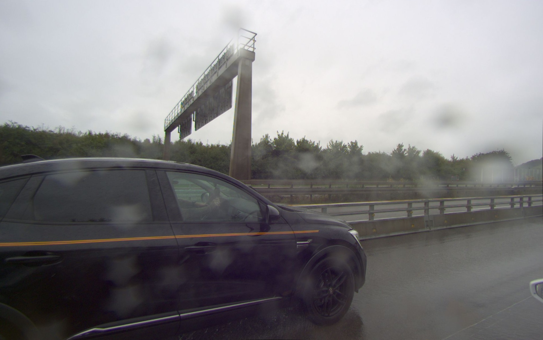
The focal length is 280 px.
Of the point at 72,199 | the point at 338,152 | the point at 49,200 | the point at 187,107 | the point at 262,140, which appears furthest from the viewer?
the point at 338,152

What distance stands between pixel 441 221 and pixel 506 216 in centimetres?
403

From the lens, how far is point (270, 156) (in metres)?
45.0

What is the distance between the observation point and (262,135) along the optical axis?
4605 centimetres

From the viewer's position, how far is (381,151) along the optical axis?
190 feet

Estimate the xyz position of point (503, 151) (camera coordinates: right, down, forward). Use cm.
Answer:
(6320, -537, 7660)

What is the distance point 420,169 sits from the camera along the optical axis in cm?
6051

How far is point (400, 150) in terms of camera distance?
199 ft

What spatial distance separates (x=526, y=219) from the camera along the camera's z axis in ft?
33.6

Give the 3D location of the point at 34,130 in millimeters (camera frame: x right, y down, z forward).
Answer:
(-26023, -4304, 30309)

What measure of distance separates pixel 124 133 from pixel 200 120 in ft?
54.4

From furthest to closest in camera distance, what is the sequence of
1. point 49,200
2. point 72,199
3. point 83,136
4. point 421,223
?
point 83,136 > point 421,223 > point 72,199 > point 49,200

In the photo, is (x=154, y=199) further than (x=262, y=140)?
No

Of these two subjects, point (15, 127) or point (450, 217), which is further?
point (15, 127)

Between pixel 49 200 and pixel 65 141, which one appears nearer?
pixel 49 200

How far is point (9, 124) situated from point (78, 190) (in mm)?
37216

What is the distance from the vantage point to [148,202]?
2.69 meters

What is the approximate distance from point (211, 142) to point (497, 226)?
40596mm

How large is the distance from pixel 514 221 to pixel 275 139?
37225 mm

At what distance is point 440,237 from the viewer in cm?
926

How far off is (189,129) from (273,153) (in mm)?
19479

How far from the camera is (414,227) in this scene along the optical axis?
7.52 m

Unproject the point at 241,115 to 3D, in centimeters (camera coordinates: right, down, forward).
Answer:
(-163, -278, 1433)
